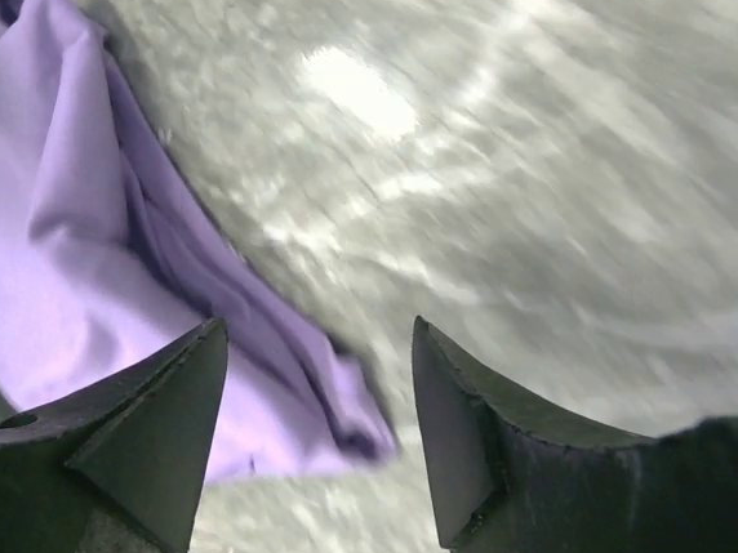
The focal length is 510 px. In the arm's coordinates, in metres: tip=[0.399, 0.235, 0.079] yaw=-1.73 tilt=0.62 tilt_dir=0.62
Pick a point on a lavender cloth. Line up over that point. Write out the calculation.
Lavender cloth: pixel (76, 257)
Spot straight below the gripper: (392, 256)
Gap right in the image: about -0.104 m
Gap up in the image: about 0.003 m
Image right, in the arm's axes = (cos(yaw), sin(yaw)) = (cos(-1.73), sin(-1.73)) = (-0.159, -0.987)
Image up, in the arm's axes = (-sin(yaw), cos(yaw)) = (0.987, -0.159)
Move = gap right * image right + gap up * image up = -0.104 * (-0.159, -0.987) + 0.003 * (0.987, -0.159) = (0.019, 0.102) m
Target = tip + move = (0.399, 0.235) + (0.019, 0.102) = (0.418, 0.337) m
Distance to move = sqrt(0.019^2 + 0.102^2) = 0.104 m
Lined up before moving (within 0.02 m)? 0.104 >= 0.02, so no
